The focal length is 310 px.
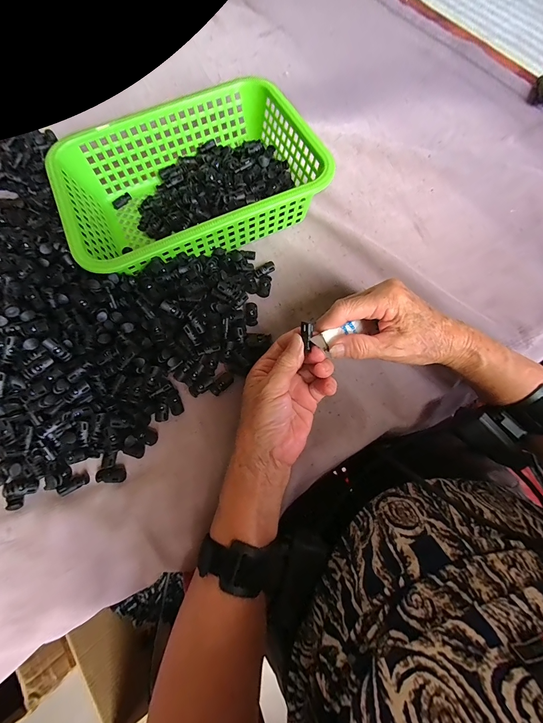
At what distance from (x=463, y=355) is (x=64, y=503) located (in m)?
0.394

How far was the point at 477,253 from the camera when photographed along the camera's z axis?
39.5 cm

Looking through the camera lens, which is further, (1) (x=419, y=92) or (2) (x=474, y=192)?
(1) (x=419, y=92)

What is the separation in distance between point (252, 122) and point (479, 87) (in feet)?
1.341

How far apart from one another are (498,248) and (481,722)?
0.450 meters

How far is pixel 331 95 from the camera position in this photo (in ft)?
1.723

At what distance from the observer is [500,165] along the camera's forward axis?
0.437 meters

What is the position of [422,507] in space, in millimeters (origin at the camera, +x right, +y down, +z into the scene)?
(140, 136, 285)

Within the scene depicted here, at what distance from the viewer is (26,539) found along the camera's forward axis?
10.98 inches

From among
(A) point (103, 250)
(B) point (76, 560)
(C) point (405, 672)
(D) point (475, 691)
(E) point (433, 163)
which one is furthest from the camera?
(E) point (433, 163)

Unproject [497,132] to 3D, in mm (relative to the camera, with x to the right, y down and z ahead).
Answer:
(350, -355, 477)

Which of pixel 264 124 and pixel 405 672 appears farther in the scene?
pixel 264 124

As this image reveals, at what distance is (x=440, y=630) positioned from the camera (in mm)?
194

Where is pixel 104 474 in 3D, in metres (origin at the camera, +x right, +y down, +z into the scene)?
(-0.165, 0.111, 0.303)

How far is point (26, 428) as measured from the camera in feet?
0.978

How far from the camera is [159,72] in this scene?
0.561 meters

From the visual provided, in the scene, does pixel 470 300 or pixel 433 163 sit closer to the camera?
pixel 470 300

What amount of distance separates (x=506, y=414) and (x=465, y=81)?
0.595m

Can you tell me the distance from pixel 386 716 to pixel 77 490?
29.2cm

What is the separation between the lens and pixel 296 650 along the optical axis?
0.908 feet

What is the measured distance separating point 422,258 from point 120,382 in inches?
15.05

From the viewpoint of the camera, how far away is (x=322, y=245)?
0.401 m

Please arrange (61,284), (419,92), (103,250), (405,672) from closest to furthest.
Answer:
(405,672) → (61,284) → (103,250) → (419,92)
